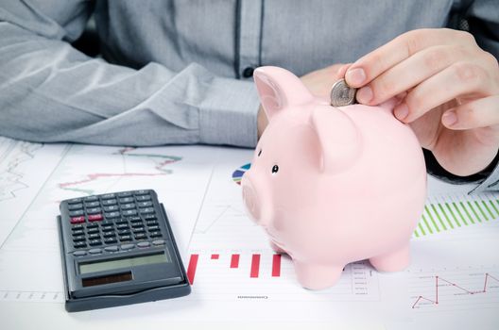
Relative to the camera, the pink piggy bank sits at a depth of 61.8 cm.
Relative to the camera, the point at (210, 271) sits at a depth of 69.6 cm.
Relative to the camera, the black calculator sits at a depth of 69.2 cm.
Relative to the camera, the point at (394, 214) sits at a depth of 63.6 cm.
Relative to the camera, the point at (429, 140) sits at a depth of 74.8 cm.
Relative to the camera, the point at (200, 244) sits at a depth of 72.7 cm.
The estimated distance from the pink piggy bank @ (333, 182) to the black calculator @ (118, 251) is 17.8 cm.
